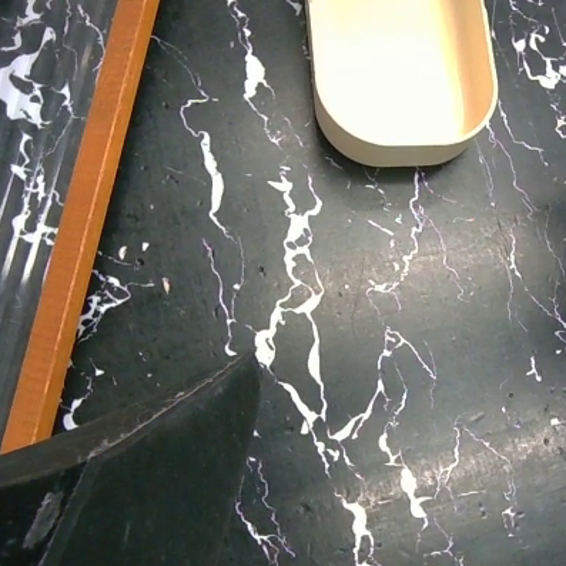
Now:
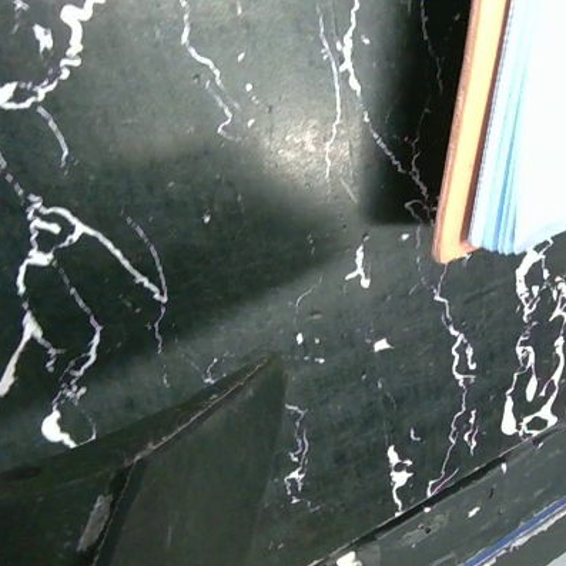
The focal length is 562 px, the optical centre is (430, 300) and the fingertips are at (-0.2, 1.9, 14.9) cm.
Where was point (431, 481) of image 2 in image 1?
out of view
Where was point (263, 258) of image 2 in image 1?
[480, 359]
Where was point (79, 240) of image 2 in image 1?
[401, 345]
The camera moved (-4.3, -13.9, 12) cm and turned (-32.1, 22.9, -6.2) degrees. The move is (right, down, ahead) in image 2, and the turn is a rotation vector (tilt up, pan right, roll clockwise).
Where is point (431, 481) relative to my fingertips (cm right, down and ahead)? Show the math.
Same point in image 1: out of view, so can't triangulate
Depth ≈ 26.5 cm
Right of the camera = (x - centre x) * depth / focal length = (431 - 430) * 26.5 / 562 = 0.0 cm
Down from the camera = (y - centre y) * depth / focal length = (481 - 300) * 26.5 / 562 = 8.5 cm
Offset = (right, down, depth) - fingertips = (0.0, 8.5, 26.5) - (-0.2, 1.9, 14.9) = (0.2, 6.6, 11.6) cm
Between the fingers? no
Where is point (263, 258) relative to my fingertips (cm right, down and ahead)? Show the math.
Same point in image 1: (480, 359)
Lens distortion: small
With the camera's turn undone = (480, 359) rotated by (32.1, -22.9, 6.2) degrees = (248, 7)
Parallax in y = 7 - 258 = -251 px
Pixels from centre = 7 - 300 = -293 px
Depth = (focal length * move down - pixels from centre * move ahead) / parallax = (562 * (-13.9) - (-293) * 12) / (-251) = (-7811.8 - (-3516)) / (-251) = -4295.8 / (-251) = 17.1 cm
Right of the camera = (x - centre x) * depth / focal length = (263 - 430) * 17.1 / 562 = -5.1 cm
Down from the camera = (y - centre y) * depth / focal length = (258 - 300) * 17.1 / 562 = -1.3 cm
Offset = (right, down, depth) - fingertips = (-5.1, -1.3, 17.1) - (-0.2, 1.9, 14.9) = (-4.9, -3.2, 2.2) cm
Between the fingers? no
